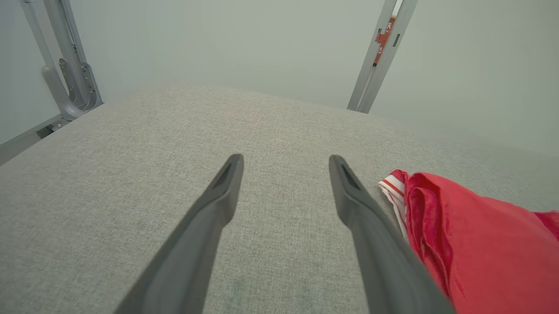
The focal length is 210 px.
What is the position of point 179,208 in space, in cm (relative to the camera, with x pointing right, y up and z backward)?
(-9.3, -5.5, -19.4)

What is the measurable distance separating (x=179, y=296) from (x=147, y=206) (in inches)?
6.65

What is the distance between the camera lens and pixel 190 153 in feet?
0.83

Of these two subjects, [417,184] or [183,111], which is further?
[183,111]

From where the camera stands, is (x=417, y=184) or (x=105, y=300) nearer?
(x=105, y=300)

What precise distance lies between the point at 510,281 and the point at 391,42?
0.64 m

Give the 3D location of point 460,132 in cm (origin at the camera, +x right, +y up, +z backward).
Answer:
(63.9, 5.7, -73.2)

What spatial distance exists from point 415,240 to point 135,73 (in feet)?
3.16

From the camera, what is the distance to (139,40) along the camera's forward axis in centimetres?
70.3

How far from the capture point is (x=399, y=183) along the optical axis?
0.23 m

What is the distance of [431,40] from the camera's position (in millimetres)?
592

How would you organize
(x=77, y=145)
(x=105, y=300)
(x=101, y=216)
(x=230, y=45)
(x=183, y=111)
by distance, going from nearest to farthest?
1. (x=105, y=300)
2. (x=101, y=216)
3. (x=77, y=145)
4. (x=183, y=111)
5. (x=230, y=45)

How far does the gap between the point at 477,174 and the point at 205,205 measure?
0.39 meters

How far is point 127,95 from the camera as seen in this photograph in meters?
0.38

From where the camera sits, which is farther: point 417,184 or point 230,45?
point 230,45

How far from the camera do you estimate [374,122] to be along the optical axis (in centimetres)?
39.5

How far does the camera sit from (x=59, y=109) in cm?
71.7

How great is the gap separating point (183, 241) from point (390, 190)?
22.3 centimetres

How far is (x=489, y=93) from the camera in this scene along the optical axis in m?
0.65

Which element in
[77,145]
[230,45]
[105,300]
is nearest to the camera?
[105,300]

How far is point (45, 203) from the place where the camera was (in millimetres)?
180

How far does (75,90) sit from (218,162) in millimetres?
925

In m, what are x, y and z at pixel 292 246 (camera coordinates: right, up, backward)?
(0.011, -0.084, -0.181)
